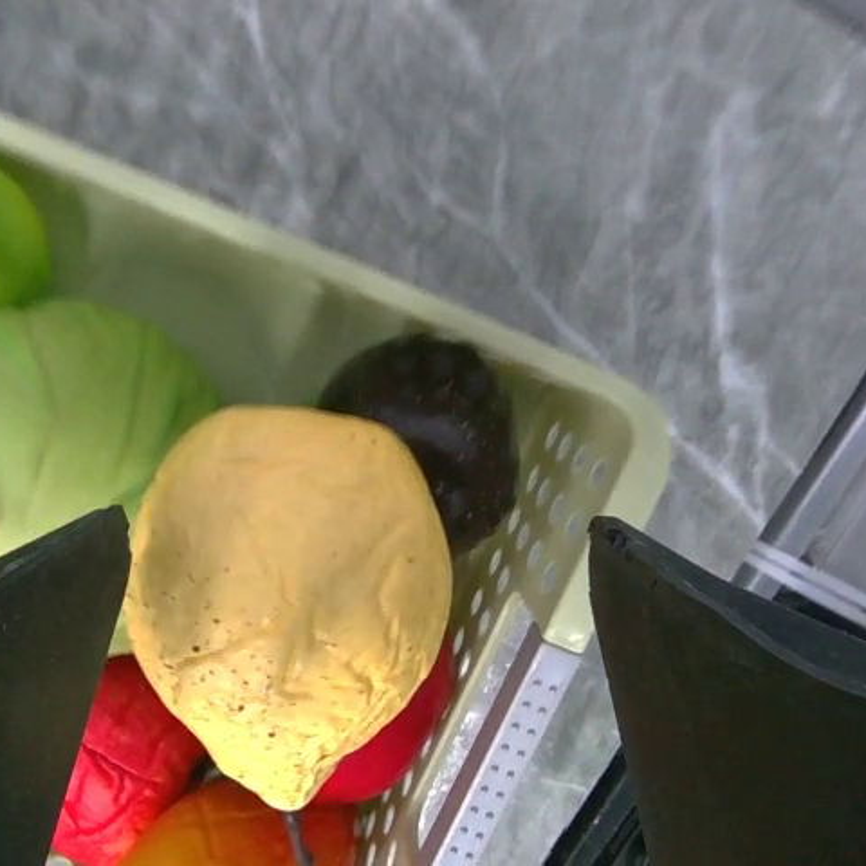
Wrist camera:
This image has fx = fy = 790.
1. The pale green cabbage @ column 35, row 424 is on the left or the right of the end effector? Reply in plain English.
To reach the pale green cabbage @ column 35, row 424, the hand has to go left.
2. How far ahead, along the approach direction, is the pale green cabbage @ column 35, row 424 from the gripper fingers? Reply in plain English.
The approach depth from the fingertips to the pale green cabbage @ column 35, row 424 is about 4.1 cm.
